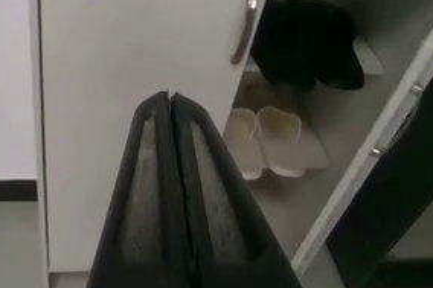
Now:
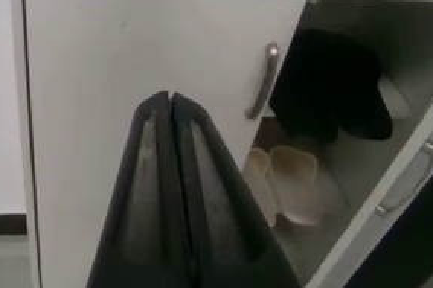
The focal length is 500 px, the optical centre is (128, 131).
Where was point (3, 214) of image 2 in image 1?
[15, 179]
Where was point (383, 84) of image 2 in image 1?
[357, 44]
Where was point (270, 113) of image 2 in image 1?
[252, 65]
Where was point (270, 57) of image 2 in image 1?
[250, 7]
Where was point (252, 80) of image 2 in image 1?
[234, 28]
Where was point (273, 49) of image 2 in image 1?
out of view
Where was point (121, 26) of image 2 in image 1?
out of view
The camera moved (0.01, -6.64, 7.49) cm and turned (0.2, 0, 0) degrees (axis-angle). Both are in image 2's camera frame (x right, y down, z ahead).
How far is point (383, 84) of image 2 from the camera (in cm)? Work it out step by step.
In image 1: (357, 44)
Lens distortion: small
Without the rotation = (357, 44) rotated by (-0.2, 0, 0) degrees = (357, 46)
Shift in y = 46 - 84 = -38 px
Pixels from centre = 46 - 131 = -85 px
Depth = (focal length * move down - pixels from centre * move ahead) / shift = (500 * (-6.64) - (-85) * 7.49) / (-38) = (-3320 - (-636.65)) / (-38) = -2683.35 / (-38) = 70.6 cm
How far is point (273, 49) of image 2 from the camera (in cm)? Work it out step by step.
In image 1: out of view, so can't triangulate
Estimated depth ≈ 47.0 cm
